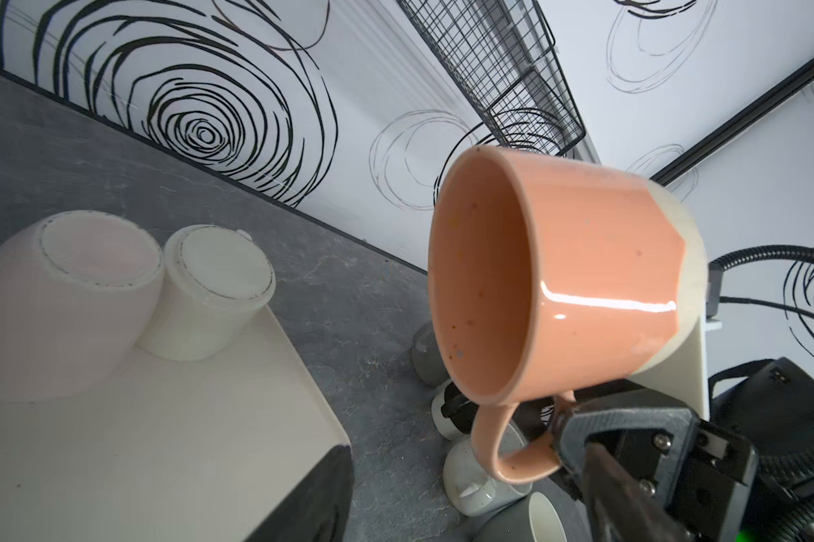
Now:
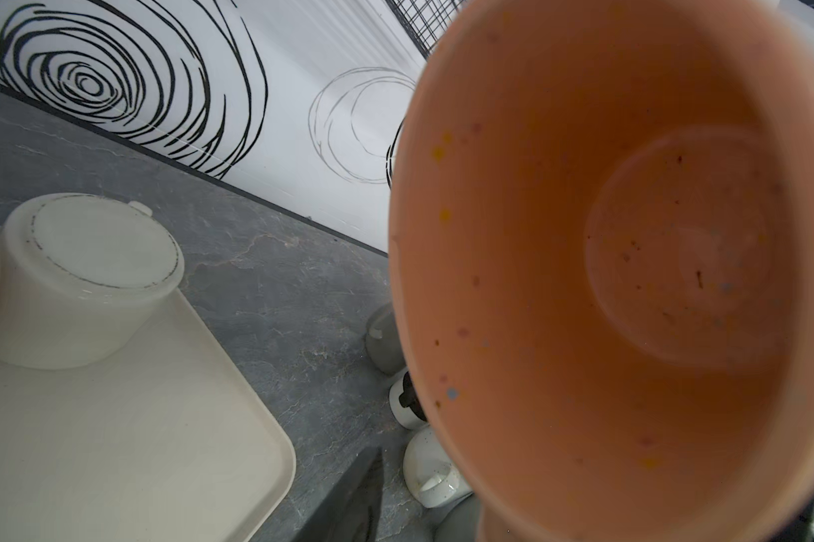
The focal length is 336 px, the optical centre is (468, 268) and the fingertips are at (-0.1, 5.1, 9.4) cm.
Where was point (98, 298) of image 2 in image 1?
[218, 306]
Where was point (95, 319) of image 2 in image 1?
[215, 322]
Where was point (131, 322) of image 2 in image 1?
[235, 326]
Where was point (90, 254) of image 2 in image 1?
[215, 272]
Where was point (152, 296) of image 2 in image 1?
[253, 306]
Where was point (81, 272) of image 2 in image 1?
[210, 286]
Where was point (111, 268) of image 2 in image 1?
[228, 283]
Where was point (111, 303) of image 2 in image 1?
[225, 310]
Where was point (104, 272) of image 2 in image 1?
[224, 286]
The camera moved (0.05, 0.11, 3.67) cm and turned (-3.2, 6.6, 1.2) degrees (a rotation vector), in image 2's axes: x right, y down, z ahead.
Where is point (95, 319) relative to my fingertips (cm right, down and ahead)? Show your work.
Same point in image 1: (215, 322)
Lens distortion: small
With the camera's turn undone = (215, 322) rotated by (3.2, -6.6, -1.2) degrees = (152, 314)
Disparity in x = 152 - 95 = 57 px
Pixels from centre = 152 - 468 = -316 px
Depth = (focal length * move right - pixels from centre * move ahead) / disparity = (336 * 0.05 - (-316) * 3.67) / 57 = (16.8 - (-1159.72)) / 57 = 1176.52 / 57 = 20.6 cm
Right of the camera ≈ -23.0 cm
Down from the camera ≈ 2.9 cm
Offset = (right, down, depth) - fingertips = (-23.0, 2.9, 20.6) - (-0.1, 5.1, 9.4) = (-22.9, -2.2, 11.2) cm
Between the fingers? no
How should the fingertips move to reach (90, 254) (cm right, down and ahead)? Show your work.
Same point in image 1: (215, 272)
Lens distortion: small
With the camera's turn undone = (215, 272) rotated by (3.2, -6.6, -1.2) degrees = (148, 259)
Disparity in x = 148 - 90 = 58 px
Pixels from centre = 148 - 468 = -320 px
Depth = (focal length * move right - pixels from centre * move ahead) / disparity = (336 * 0.05 - (-320) * 3.67) / 58 = (16.8 - (-1174.4)) / 58 = 1191.2 / 58 = 20.5 cm
Right of the camera = (x - centre x) * depth / focal length = (90 - 468) * 20.5 / 336 = -23.1 cm
Down from the camera = (y - centre y) * depth / focal length = (254 - 268) * 20.5 / 336 = -0.9 cm
Offset = (right, down, depth) - fingertips = (-23.1, -0.9, 20.5) - (-0.1, 5.1, 9.4) = (-23.0, -6.0, 11.1) cm
Between the fingers? no
